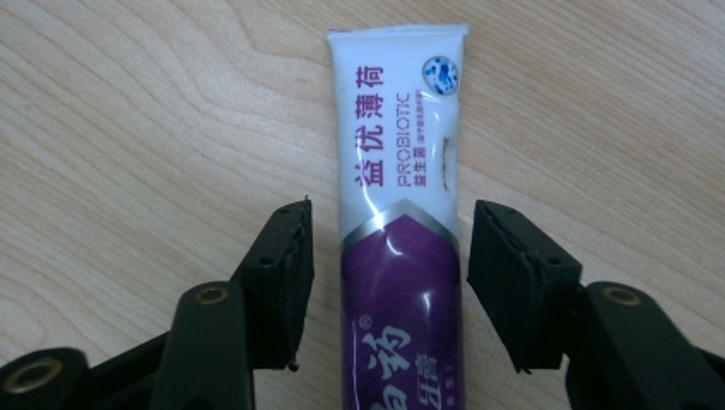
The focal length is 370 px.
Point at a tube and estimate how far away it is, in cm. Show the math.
Pixel: (395, 64)
Edges: (341, 217), (455, 217)
Size in the image = 455 - 341 = 114 px
Actual size ≈ 3.3 cm
Depth = focal length · actual size / size in the image = 370 · 3.3 / 114 = 10.7 cm
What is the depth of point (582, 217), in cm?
12.1
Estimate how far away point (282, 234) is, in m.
0.079
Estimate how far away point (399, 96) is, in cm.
11.1
